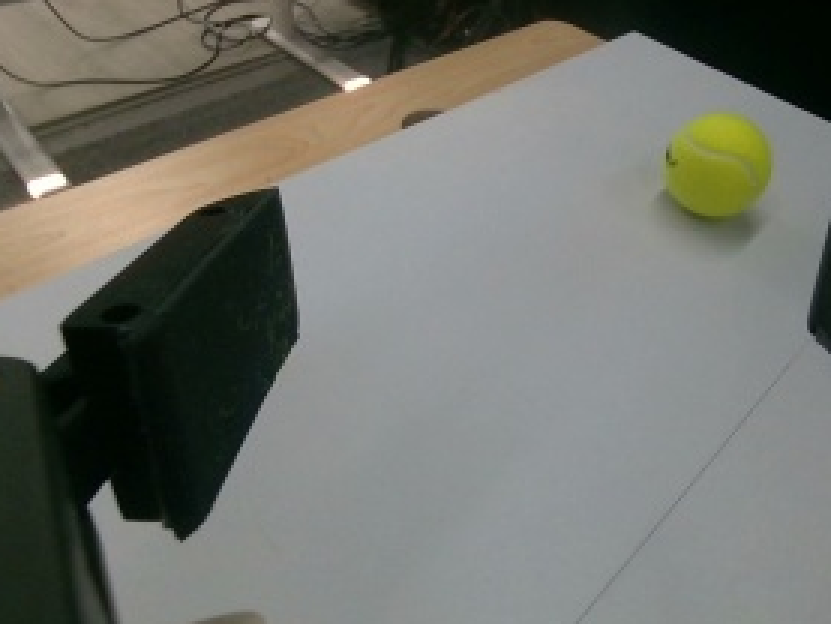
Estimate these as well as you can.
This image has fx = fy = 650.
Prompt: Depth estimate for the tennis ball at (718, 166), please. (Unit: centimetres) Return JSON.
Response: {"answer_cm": 38.9}

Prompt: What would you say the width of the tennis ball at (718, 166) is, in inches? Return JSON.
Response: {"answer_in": 2.4}

